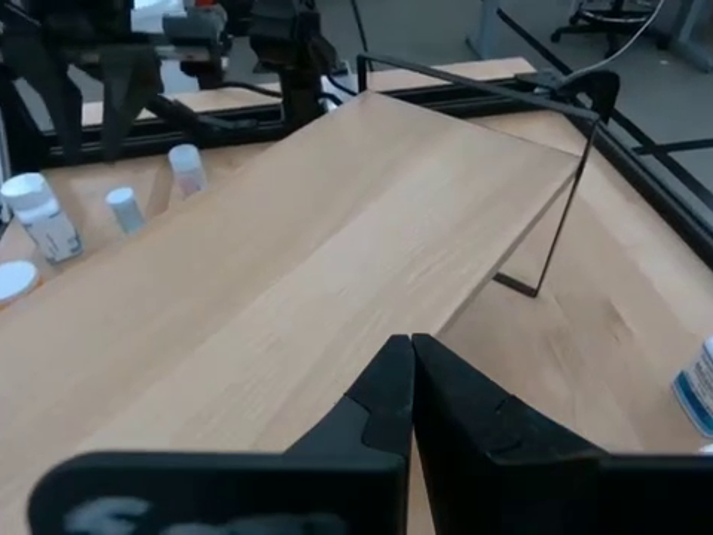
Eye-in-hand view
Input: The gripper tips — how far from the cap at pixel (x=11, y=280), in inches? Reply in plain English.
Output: About 16.1 in from the cap at pixel (x=11, y=280).
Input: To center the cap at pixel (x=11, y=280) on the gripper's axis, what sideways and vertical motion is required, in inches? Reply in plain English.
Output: Shift 11.8 in to the left and 3.5 in down.
